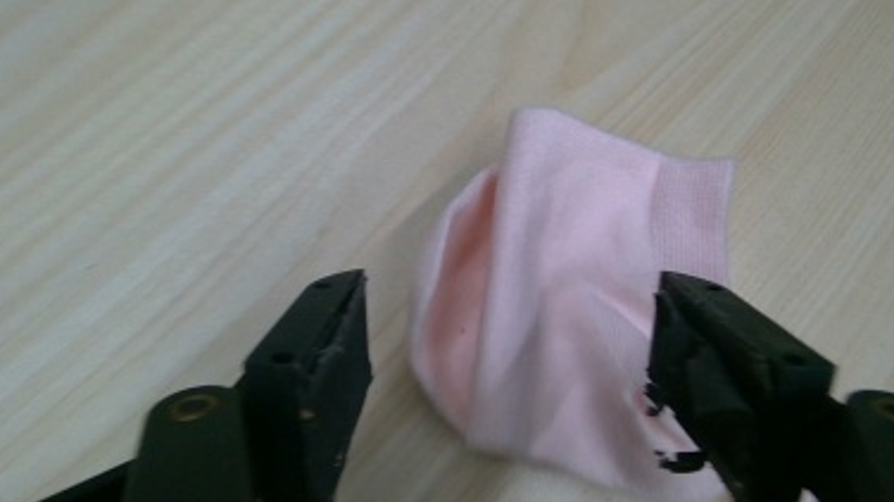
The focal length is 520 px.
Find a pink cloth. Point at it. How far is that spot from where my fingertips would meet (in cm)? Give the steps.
Where the fingertips would meet: pixel (512, 317), depth ≈ 11.4 cm
Pink cloth: pixel (593, 212), depth ≈ 13.2 cm
Forward = object depth - fingertip depth = 13.2 - 11.4 = 1.8 cm
Right of the fingertips ≈ 2.2 cm
Down from the fingertips ≈ -2.5 cm
Straight-line distance = √(forward² + right² + down²) = √(1.8² + 2.2² + (-2.5)²) = 3.8 cm
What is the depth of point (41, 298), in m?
0.123
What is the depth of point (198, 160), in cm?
13.6
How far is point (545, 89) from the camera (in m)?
0.158
